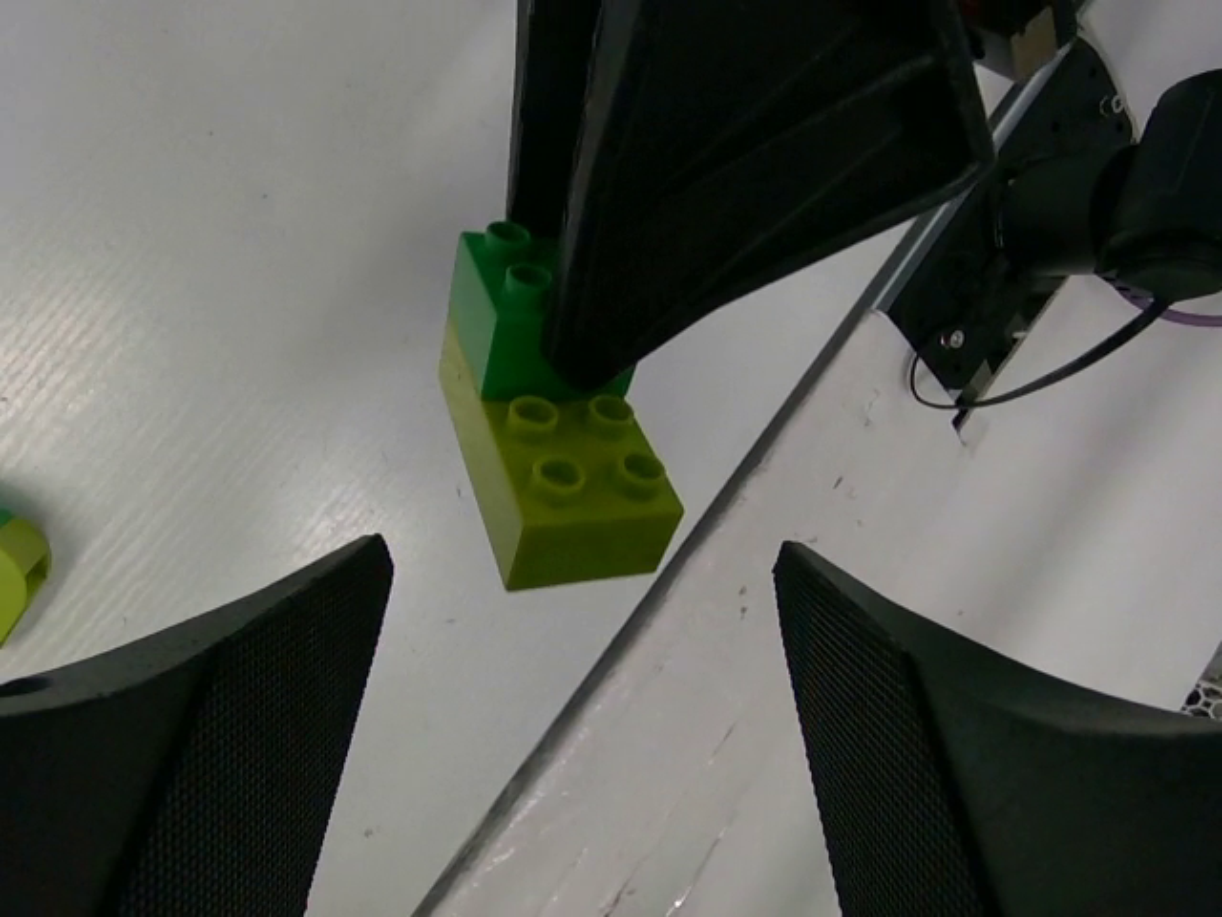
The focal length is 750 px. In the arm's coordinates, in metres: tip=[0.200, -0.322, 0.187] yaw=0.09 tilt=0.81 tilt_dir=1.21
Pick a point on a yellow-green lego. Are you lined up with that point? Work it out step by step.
Yellow-green lego: at (579, 501)
Going straight down, the gripper lands at: (578, 552)
Gap right in the picture: about -0.007 m
Gap up in the picture: about 0.014 m
Picture right, in the arm's axes = (cos(yaw), sin(yaw)) = (cos(0.09), sin(0.09)) = (0.996, 0.090)
Picture up, in the arm's axes = (-sin(yaw), cos(yaw)) = (-0.090, 0.996)
Move = gap right * picture right + gap up * picture up = -0.007 * (0.996, 0.090) + 0.014 * (-0.090, 0.996) = (-0.008, 0.013) m
New position = tip + move = (0.200, -0.322) + (-0.008, 0.013) = (0.192, -0.309) m
Length of the move = sqrt((-0.008)^2 + 0.013^2) = 0.015 m
Lined up (within 0.02 m)? 0.015 < 0.02, so yes
